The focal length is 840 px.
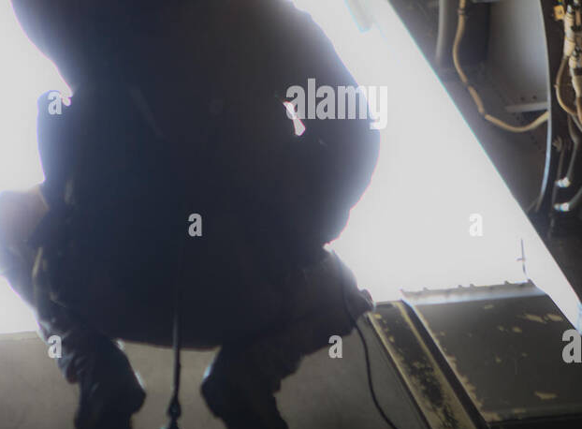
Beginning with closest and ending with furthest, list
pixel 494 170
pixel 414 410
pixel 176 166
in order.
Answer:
1. pixel 176 166
2. pixel 414 410
3. pixel 494 170

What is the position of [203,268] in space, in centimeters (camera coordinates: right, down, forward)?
(-27, 17, 267)

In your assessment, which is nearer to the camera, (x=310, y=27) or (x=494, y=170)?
(x=310, y=27)

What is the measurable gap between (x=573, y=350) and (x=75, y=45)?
8.00ft

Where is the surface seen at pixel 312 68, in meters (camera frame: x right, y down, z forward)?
(0.07, -0.48, 2.75)

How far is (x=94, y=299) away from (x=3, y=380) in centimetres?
78

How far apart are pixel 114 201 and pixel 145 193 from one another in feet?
0.33

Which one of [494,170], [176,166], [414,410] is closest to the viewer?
[176,166]

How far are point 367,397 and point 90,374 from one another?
1.08m

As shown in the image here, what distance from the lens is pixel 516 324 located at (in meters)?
3.87

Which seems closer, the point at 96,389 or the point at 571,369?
the point at 96,389

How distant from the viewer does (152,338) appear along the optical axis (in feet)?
9.08

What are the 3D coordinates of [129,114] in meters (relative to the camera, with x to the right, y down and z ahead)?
(-0.51, -0.32, 2.66)

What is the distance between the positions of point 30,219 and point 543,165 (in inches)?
159

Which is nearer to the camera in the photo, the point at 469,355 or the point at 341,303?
the point at 341,303

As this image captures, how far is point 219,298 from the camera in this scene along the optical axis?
2.68 meters

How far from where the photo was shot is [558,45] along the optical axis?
520 centimetres

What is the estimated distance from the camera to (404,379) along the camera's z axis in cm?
343

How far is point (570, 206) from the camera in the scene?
5.44 metres

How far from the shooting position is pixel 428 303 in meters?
4.01

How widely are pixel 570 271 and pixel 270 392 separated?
315 centimetres

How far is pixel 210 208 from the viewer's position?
2.70 m

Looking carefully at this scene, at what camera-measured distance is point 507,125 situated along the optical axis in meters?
5.97
